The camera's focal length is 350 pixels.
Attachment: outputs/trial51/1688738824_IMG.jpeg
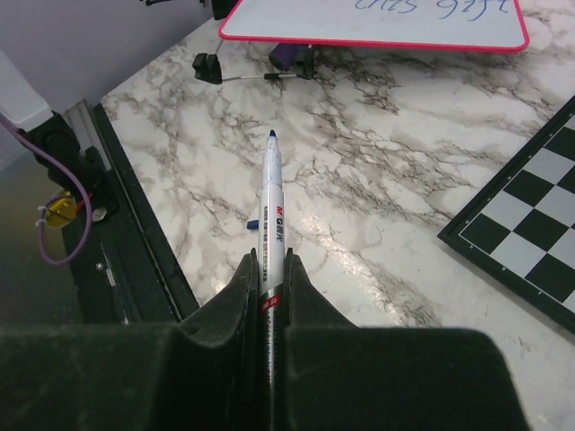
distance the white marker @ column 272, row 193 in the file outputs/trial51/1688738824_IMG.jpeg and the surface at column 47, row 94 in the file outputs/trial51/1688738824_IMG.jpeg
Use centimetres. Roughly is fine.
87
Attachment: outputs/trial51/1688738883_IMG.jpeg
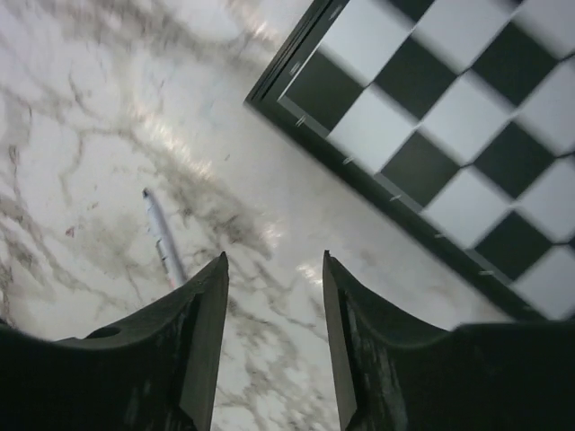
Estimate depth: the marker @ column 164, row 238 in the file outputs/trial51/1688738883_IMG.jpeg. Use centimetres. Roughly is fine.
26
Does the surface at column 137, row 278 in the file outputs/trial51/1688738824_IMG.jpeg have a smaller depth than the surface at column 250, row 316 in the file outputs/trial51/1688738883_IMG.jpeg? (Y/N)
N
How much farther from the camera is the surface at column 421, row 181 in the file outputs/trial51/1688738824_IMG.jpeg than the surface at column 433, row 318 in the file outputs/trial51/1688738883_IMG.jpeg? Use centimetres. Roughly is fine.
20
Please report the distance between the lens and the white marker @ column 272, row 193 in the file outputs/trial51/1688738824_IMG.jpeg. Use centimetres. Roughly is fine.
14
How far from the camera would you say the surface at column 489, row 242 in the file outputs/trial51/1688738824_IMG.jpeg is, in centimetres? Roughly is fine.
36
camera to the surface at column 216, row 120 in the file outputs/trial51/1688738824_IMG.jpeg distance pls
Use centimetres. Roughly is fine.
62
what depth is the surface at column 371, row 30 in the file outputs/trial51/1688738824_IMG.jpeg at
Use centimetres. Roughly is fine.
48
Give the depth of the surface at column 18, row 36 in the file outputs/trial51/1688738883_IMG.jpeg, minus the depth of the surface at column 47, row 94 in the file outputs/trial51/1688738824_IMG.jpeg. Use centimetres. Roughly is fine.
-54
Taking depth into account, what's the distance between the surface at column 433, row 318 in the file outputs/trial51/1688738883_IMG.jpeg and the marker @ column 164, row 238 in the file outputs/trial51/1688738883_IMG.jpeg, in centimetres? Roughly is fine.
20
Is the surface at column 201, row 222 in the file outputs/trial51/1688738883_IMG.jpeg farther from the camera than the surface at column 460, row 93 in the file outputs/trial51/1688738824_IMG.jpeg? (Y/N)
N
